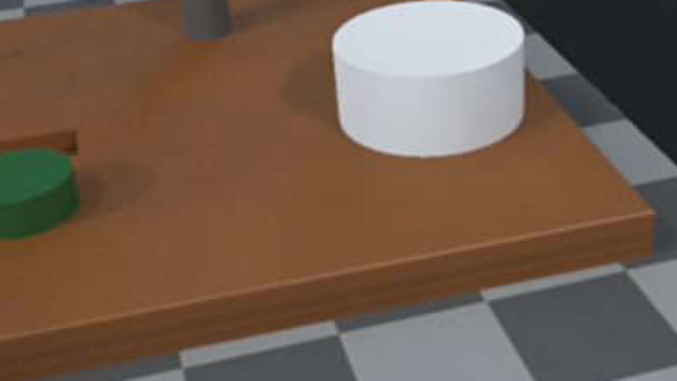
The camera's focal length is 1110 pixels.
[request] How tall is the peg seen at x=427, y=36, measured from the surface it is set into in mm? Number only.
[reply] 21
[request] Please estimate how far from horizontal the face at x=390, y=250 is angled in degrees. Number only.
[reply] 0
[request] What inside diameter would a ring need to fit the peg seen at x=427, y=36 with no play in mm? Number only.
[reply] 48
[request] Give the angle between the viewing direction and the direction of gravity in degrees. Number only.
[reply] 59
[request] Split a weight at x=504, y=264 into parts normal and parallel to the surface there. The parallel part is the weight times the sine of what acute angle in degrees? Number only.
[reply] 90
